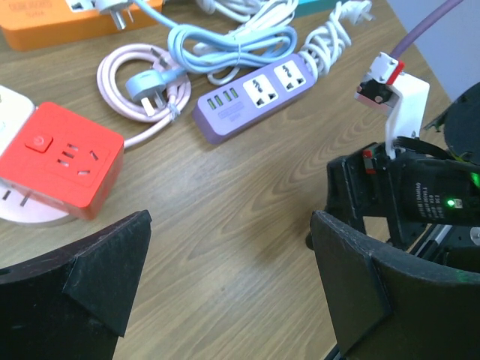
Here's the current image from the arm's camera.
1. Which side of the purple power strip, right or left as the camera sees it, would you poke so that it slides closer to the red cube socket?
right
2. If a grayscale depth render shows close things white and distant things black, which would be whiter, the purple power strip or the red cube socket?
the red cube socket
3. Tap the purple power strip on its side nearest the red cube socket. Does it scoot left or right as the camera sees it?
right
